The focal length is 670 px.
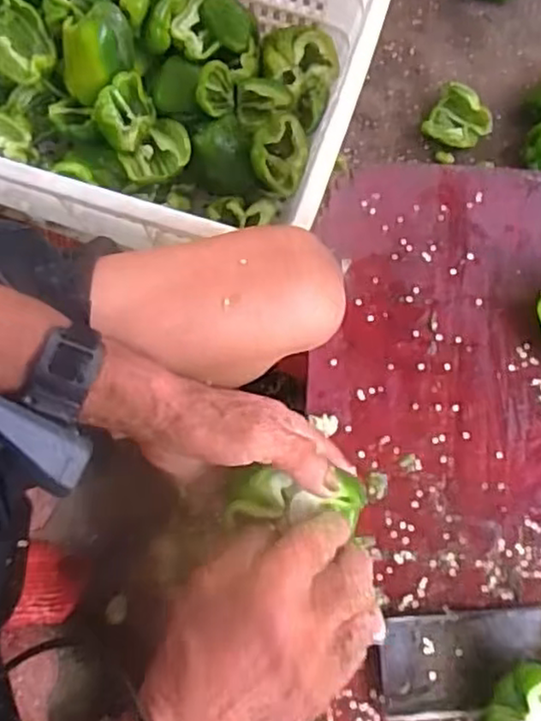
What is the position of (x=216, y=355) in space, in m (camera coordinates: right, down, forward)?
(-0.037, -0.006, 0.458)

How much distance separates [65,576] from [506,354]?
0.480 meters

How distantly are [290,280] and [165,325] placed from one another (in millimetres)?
87

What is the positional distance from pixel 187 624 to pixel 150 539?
400 mm

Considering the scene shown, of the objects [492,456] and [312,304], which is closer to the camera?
[312,304]

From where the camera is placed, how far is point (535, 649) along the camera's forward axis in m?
0.560

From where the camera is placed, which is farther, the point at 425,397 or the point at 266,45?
the point at 266,45

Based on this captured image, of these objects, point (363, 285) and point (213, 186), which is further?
point (213, 186)

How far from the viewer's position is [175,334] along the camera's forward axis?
0.447 m

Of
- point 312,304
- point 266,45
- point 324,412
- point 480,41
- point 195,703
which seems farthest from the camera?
point 480,41

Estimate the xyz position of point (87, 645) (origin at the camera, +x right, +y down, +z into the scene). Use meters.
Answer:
(-0.186, 0.275, 0.732)

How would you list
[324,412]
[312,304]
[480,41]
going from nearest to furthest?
[312,304] < [324,412] < [480,41]

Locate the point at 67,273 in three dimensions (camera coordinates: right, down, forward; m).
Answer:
(-0.137, -0.060, 0.441)

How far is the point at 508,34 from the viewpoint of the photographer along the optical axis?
3.023ft

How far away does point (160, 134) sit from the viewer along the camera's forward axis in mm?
766

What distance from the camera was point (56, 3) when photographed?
0.764 metres

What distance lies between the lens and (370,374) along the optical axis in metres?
0.547

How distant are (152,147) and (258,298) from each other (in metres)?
0.411

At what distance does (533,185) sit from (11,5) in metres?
0.647

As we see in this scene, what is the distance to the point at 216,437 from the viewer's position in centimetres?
41.3

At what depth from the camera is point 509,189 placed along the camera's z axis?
55.9 cm

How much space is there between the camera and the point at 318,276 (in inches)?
17.69

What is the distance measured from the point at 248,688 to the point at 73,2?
76.1 cm
